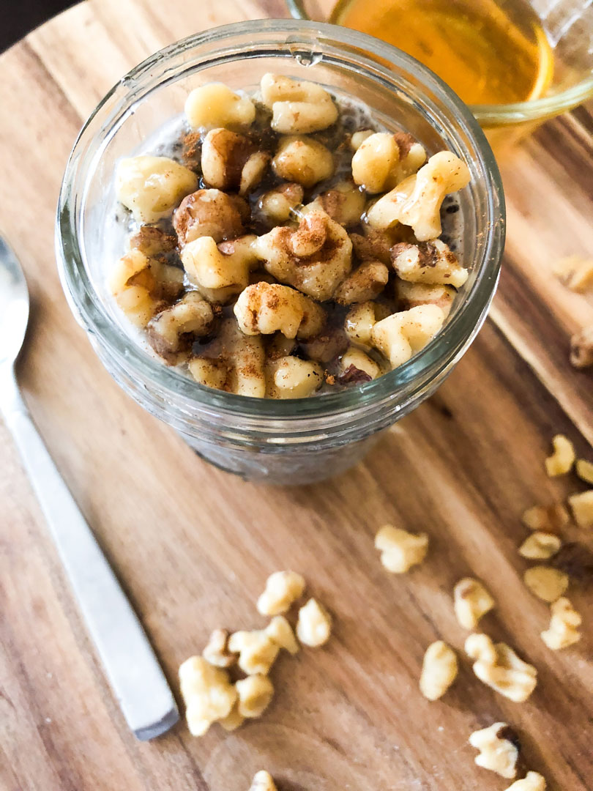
Question: What would you say the width of the chopped walnut at (307, 255) is?
Answer: 1.9 centimetres

Question: Would a 20 centimetres slot accommodate the mason jar rim at (178, 379) widthwise? Yes or no?
Answer: Yes

Question: Measured side to side, is the nut crumb at (438, 670) larger than 1.9 centimetres? Yes or no?
Answer: No

